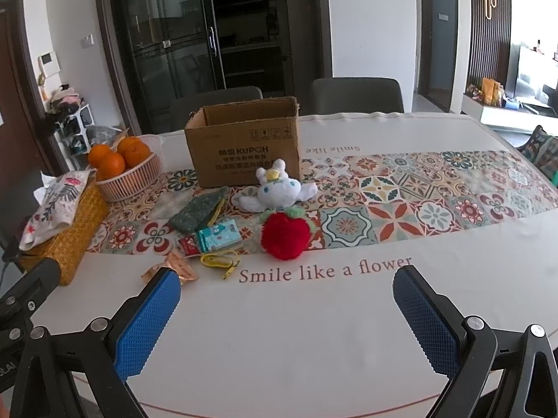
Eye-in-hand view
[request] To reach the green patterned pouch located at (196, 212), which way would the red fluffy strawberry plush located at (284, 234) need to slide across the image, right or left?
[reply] left
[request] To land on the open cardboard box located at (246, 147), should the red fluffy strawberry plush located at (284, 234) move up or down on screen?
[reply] up
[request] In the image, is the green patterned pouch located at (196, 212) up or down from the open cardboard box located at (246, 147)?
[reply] down
